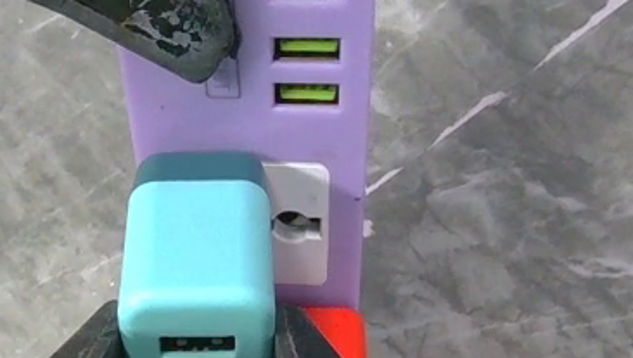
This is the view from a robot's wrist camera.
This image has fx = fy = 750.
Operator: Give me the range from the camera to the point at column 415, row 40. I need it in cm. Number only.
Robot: 26.2
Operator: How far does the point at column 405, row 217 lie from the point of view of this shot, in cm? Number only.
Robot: 25.7
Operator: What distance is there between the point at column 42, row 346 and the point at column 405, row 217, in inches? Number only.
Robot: 6.2
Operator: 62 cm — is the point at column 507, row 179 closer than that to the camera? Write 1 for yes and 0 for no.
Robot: 1
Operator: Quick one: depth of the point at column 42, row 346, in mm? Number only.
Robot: 296
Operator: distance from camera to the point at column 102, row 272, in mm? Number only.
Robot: 290
